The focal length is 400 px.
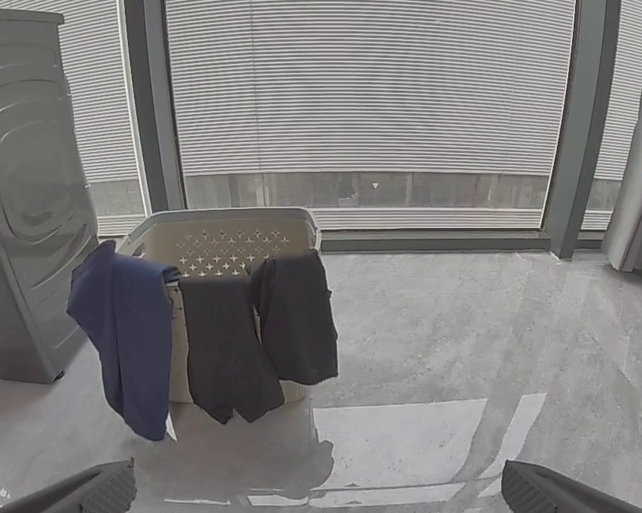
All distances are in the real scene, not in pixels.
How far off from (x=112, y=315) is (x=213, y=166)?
2.877ft

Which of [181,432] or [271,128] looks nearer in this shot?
[181,432]

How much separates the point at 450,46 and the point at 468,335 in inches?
37.11

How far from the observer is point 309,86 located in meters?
1.27

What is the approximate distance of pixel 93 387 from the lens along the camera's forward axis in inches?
32.35

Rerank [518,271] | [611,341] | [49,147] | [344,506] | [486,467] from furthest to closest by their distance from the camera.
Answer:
[518,271]
[611,341]
[49,147]
[486,467]
[344,506]

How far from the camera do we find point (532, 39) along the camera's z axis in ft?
3.94

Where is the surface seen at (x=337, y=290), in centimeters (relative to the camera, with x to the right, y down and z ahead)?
(5.1, 10.5, 121.3)

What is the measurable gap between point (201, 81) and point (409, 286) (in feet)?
3.18

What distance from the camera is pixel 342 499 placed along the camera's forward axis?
1.994 ft

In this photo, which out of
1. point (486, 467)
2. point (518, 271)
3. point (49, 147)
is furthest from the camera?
point (518, 271)

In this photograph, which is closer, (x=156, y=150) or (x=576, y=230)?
(x=156, y=150)

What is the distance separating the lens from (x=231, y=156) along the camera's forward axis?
4.492ft

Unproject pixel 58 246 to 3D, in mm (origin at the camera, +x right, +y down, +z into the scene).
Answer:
(-635, -27, 851)

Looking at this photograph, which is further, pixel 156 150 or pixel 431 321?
pixel 156 150

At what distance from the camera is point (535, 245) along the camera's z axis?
1.47 metres

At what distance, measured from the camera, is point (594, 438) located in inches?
26.81

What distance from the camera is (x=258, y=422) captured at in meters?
0.76

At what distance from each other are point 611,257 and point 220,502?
1.49m

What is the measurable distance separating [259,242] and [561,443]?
0.77 meters

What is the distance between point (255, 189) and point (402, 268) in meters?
0.60

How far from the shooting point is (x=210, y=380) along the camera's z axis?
673mm

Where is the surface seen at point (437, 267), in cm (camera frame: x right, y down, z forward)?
(40.2, 3.8, 134.7)
